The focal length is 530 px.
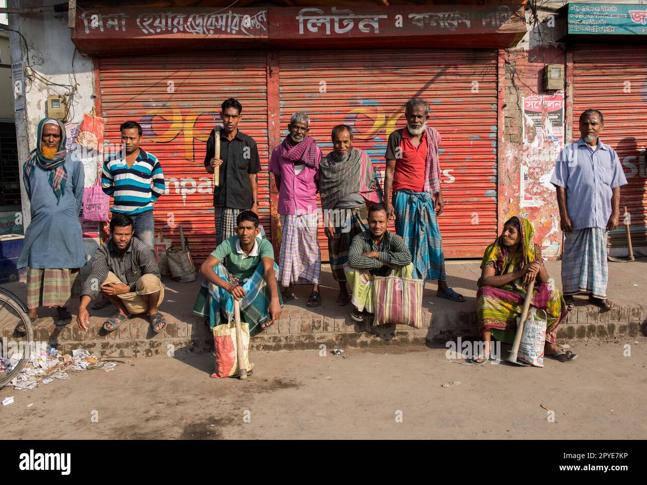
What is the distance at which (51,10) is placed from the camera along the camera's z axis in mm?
6390

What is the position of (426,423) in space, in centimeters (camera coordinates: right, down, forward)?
(63, 111, 326)

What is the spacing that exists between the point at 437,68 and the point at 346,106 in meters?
1.26

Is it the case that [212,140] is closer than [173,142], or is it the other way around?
[212,140]

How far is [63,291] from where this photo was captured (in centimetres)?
468

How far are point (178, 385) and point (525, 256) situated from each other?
2888 millimetres

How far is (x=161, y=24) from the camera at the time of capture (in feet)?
20.4

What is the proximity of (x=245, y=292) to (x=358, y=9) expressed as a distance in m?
3.86

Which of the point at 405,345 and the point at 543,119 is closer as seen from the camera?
the point at 405,345

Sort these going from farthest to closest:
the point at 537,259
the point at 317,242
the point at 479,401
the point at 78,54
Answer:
the point at 78,54, the point at 317,242, the point at 537,259, the point at 479,401

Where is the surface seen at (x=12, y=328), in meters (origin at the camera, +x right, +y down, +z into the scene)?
(-2.59, 0.72, 4.45)

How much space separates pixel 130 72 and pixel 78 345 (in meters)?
3.63

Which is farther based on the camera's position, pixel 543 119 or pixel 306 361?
pixel 543 119

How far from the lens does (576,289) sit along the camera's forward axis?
16.1 feet

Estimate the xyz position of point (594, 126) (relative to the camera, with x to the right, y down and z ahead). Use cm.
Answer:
(243, -104, 478)

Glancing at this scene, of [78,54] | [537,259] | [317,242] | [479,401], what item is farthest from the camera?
[78,54]

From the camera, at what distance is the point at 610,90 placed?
6.91m

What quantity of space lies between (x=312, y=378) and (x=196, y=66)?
440cm

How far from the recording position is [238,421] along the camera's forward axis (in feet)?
10.9

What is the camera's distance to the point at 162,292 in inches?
185

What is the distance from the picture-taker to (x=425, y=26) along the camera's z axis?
6344 millimetres

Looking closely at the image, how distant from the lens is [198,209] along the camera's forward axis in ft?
22.4

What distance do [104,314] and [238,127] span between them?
117 inches
